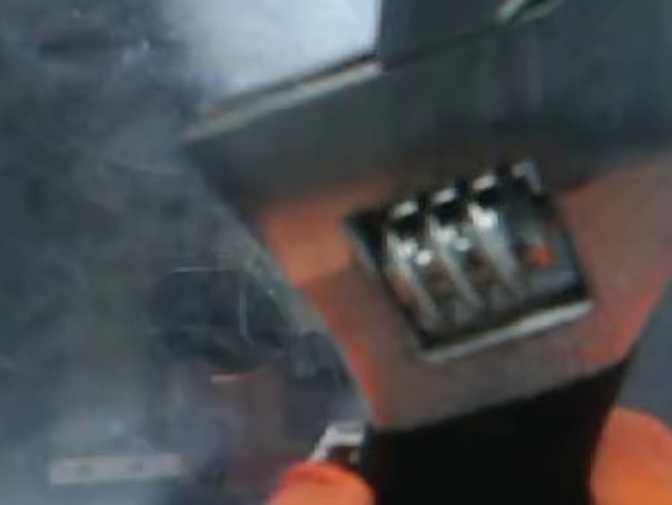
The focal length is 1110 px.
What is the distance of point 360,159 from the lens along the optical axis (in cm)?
8.2

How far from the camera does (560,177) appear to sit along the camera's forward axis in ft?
0.270

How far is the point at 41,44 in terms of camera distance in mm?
211

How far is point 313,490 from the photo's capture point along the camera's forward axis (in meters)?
0.103

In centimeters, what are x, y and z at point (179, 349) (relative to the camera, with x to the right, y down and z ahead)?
(-2.8, 1.8, 20.9)

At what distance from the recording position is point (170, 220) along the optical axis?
0.210m

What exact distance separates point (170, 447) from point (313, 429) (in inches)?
1.00

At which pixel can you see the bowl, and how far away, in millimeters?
(12, 232), 209 millimeters

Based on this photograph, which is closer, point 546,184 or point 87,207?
point 546,184

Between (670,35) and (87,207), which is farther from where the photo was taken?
(87,207)

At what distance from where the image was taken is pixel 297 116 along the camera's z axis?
8.1 centimetres

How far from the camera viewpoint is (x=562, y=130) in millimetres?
80

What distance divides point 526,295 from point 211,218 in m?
0.128

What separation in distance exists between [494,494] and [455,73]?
0.040m

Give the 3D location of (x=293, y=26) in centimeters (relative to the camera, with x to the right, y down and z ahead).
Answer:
(-0.8, -4.3, 21.2)

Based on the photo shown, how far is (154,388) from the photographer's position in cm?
20.9
